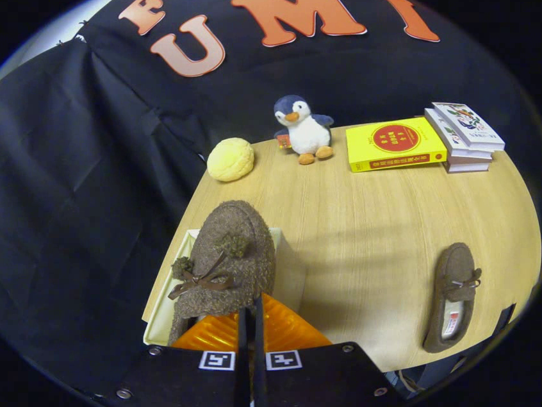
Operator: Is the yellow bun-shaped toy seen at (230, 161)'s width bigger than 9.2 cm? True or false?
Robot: True.
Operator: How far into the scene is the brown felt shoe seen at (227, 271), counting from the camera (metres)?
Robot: Around 0.142 m.
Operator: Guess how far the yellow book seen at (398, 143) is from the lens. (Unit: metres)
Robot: Around 0.404 m.
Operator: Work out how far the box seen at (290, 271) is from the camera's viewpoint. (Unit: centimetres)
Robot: Around 29.9 cm.
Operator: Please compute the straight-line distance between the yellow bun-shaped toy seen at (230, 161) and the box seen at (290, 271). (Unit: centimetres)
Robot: Around 44.7 cm.
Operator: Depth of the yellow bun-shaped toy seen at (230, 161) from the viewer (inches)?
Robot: Around 24.7 in.
